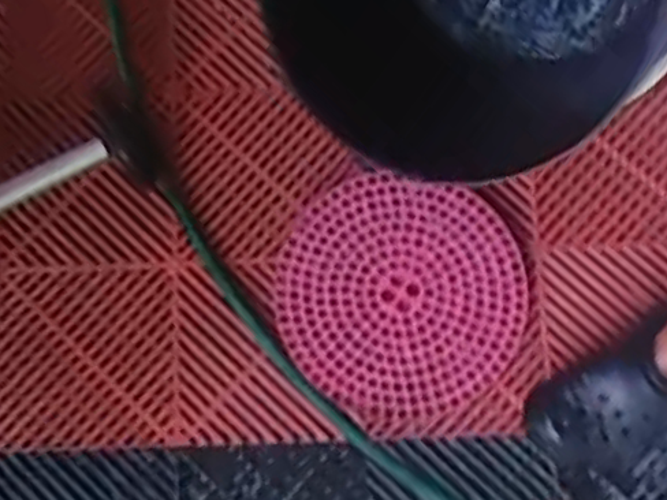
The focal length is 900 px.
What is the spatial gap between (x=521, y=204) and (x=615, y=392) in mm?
222

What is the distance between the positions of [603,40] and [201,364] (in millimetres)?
530

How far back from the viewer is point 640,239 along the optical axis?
3.230 feet

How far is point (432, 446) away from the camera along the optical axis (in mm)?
939

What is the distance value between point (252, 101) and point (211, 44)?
0.280ft

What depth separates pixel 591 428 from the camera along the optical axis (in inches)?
35.70

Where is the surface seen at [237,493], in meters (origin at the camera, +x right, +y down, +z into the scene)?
(-0.099, 0.252, 0.921)

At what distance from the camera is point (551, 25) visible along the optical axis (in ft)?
3.095

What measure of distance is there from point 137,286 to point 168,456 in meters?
0.182

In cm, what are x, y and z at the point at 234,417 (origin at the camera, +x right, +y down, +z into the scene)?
(-10.3, 17.4, 92.5)

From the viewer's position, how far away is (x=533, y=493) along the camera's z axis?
3.088 feet

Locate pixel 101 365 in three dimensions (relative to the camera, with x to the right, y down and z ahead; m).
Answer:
(-0.243, 0.121, 0.930)

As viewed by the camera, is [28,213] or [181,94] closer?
[28,213]

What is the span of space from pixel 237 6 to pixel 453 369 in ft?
1.656

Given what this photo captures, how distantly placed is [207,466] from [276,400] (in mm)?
99

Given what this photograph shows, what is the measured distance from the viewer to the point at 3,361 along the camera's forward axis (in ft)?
3.031

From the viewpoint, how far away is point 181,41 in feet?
3.347

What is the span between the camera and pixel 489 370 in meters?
0.921

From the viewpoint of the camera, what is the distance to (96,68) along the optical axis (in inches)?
58.63
